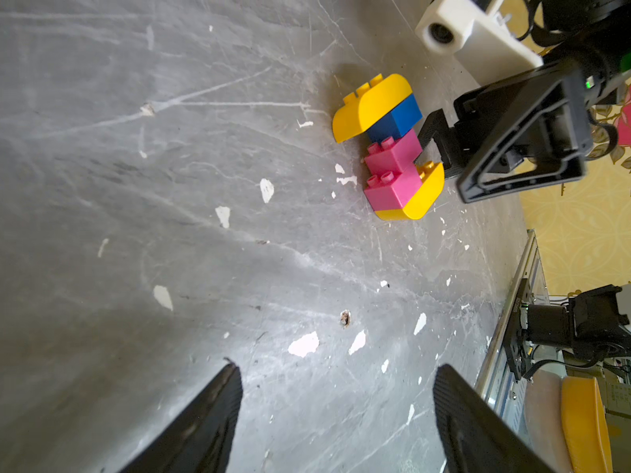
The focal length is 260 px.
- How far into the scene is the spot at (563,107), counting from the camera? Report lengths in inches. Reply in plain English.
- From the lens, the spot at (563,107) is about 6in away.
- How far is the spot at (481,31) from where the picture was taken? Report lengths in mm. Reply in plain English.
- The z-distance from the camera to the spot at (481,31) is 152mm.
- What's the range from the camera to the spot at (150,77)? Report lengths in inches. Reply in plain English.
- From where the picture was taken, the spot at (150,77) is about 5in away.
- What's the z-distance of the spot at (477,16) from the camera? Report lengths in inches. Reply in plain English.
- Relative to the camera, the spot at (477,16) sits at a depth of 6in.
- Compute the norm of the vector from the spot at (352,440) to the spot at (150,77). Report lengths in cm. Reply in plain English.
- The distance from the spot at (352,440) to the spot at (150,77) is 22cm.
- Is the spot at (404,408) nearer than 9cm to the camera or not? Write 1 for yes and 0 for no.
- 0
